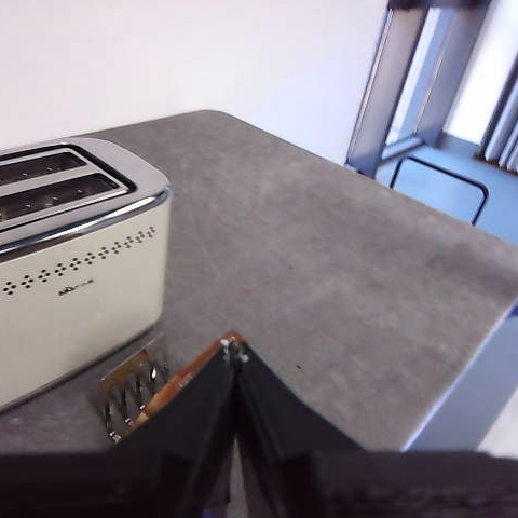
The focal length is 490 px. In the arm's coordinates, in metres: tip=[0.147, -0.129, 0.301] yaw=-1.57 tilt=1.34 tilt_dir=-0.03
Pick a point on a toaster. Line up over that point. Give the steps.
Toaster: at (33, 281)
Where the gripper would land: below the picture
Gap right in the picture ≈ -0.139 m
Gap up in the picture ≈ 0.207 m
Picture right, in the arm's axes = (cos(yaw), sin(yaw)) = (cos(-1.57), sin(-1.57)) = (0.001, -1.000)
Picture up, in the arm's axes = (-sin(yaw), cos(yaw)) = (1.000, 0.001)
Move = gap right · picture right + gap up · picture up = -0.139 · (0.001, -1.000) + 0.207 · (1.000, 0.001) = (0.207, 0.139) m
New position = tip + move = (0.147, -0.129) + (0.207, 0.139) = (0.354, 0.010) m
Length of the move = √(0.207² + 0.139²) = 0.249 m
Lined up before moving (within 0.02 m)? 0.249 ≥ 0.02, so no
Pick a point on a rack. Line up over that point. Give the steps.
Rack: at (132, 392)
Where the gripper would land: below the picture
Gap right in the picture ≈ -0.070 m
Gap up in the picture ≈ 0.231 m
Picture right, in the arm's axes = (cos(yaw), sin(yaw)) = (cos(-1.57), sin(-1.57)) = (0.001, -1.000)
Picture up, in the arm's axes = (-sin(yaw), cos(yaw)) = (1.000, 0.001)
Move = gap right · picture right + gap up · picture up = -0.070 · (0.001, -1.000) + 0.231 · (1.000, 0.001) = (0.231, 0.070) m
New position = tip + move = (0.147, -0.129) + (0.231, 0.070) = (0.378, -0.059) m
Length of the move = √(0.231² + 0.070²) = 0.241 m
Lined up before moving (within 0.02 m)? 0.241 ≥ 0.02, so no
